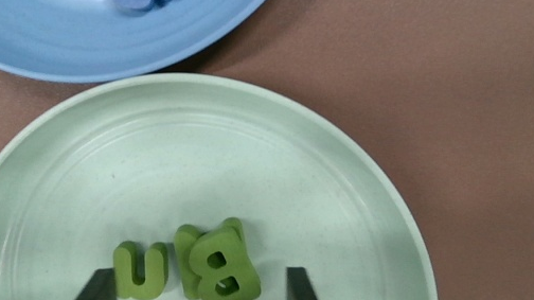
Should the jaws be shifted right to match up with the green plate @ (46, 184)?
no
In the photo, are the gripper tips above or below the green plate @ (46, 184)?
The gripper tips appear below the green plate @ (46, 184) in the photo.
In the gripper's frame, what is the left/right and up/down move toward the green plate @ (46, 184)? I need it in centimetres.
Shift 7.0 centimetres to the left and 3.5 centimetres up.
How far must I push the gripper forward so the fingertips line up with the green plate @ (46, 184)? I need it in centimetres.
Estimated 2.2 centimetres.
